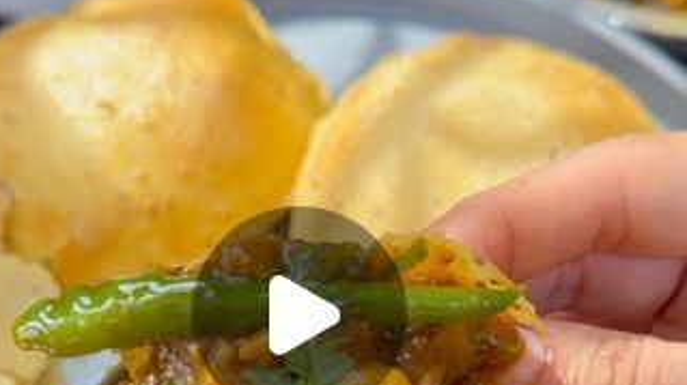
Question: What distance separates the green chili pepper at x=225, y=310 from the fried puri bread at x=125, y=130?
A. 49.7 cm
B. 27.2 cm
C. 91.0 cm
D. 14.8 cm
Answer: D

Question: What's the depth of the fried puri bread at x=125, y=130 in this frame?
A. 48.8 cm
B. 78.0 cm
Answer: A

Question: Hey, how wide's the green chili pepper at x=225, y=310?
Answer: 0.8 cm

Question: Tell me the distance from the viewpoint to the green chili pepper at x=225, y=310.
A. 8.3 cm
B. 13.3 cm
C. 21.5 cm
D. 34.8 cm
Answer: D

